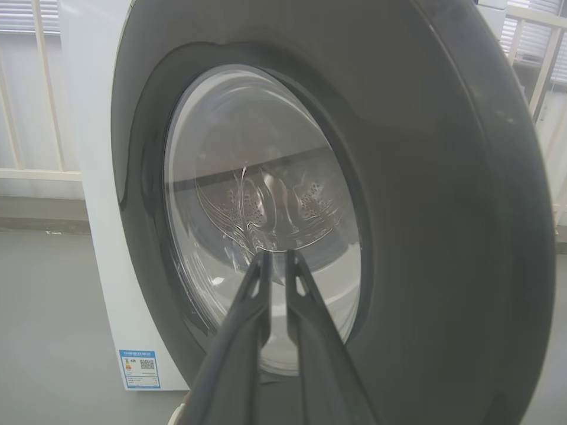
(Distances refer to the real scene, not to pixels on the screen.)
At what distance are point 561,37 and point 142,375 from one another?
1.640 m

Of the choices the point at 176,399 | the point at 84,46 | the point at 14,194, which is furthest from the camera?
the point at 14,194

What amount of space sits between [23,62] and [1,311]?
824mm

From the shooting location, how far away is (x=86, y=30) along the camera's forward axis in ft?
1.083

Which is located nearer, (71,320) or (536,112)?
(71,320)

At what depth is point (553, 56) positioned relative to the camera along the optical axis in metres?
1.018

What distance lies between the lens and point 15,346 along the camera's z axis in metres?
0.665

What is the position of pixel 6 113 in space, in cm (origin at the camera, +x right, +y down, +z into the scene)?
(-100.1, -35.7, 101.6)

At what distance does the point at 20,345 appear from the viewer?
26.45 inches

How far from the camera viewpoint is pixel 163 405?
0.567m

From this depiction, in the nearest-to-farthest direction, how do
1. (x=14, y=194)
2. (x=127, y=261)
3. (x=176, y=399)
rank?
(x=127, y=261) < (x=176, y=399) < (x=14, y=194)

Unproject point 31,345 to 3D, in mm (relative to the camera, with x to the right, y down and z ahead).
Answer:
(-593, 313, 677)

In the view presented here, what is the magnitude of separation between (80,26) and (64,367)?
0.675 metres

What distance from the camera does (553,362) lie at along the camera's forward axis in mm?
724

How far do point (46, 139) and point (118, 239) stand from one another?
0.969 m

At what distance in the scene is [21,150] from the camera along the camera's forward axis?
3.583 feet

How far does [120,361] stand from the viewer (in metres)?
0.535

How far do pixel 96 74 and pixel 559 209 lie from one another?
1.724 metres

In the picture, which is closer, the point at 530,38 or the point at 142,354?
the point at 142,354

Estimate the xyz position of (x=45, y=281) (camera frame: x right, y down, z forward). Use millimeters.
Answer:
(-731, 211, 888)

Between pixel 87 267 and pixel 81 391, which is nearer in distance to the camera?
pixel 81 391

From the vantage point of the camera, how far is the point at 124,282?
0.469 meters

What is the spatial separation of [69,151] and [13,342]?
715mm
